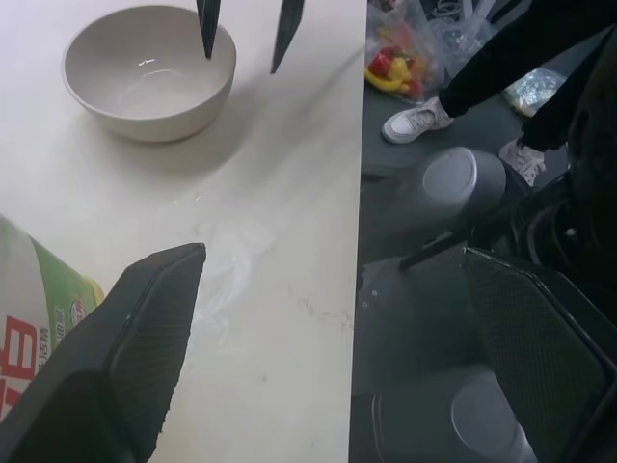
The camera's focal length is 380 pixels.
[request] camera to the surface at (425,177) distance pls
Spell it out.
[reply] Forty-five centimetres.
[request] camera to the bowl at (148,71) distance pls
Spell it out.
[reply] Thirty-five centimetres.
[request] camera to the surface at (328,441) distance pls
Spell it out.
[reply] Twenty-five centimetres.
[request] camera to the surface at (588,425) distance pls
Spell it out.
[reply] Six centimetres.
